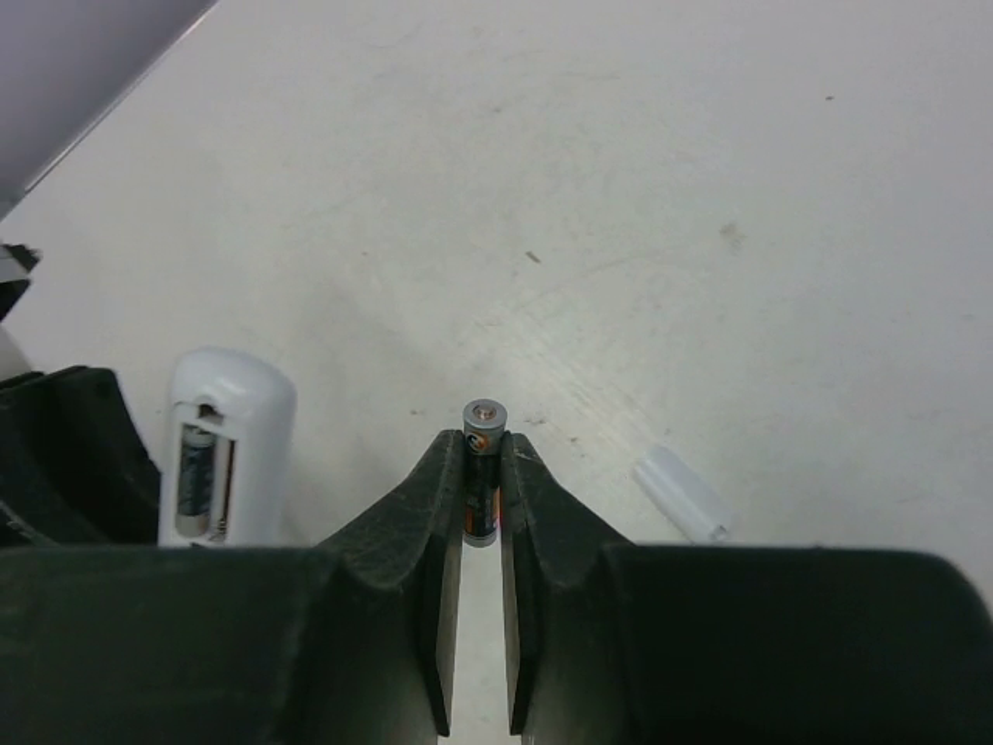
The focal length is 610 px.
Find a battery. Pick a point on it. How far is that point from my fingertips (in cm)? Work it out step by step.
Where the fingertips would meet: at (481, 447), depth ≈ 14.9 cm
Battery: at (484, 418), depth ≈ 14.4 cm
Ahead = object depth − fingertip depth = 14.4 − 14.9 = -0.5 cm
Right of the fingertips ≈ 0.1 cm
Down from the fingertips ≈ -0.7 cm
Total distance = √(ahead² + right² + down²) = √((-0.5)² + 0.1² + (-0.7)²) = 0.9 cm
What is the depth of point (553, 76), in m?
0.45
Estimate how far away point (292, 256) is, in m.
0.46
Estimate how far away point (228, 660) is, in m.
0.03
